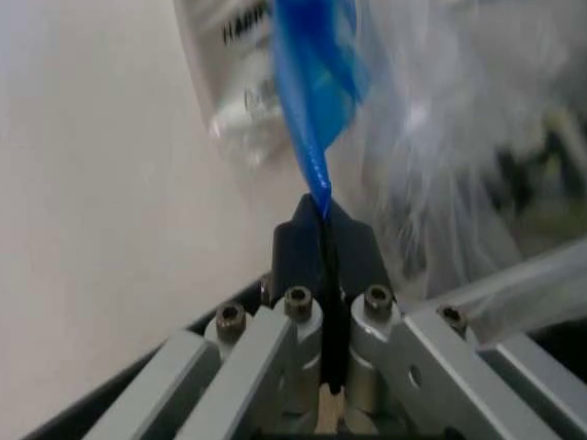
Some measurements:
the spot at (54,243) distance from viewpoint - 15.9 inches
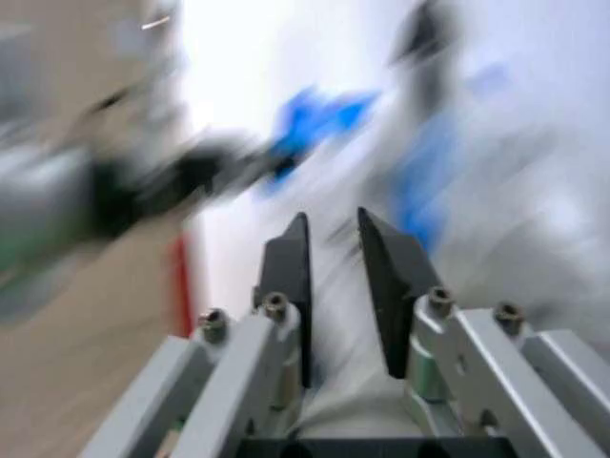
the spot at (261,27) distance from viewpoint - 26.8 inches
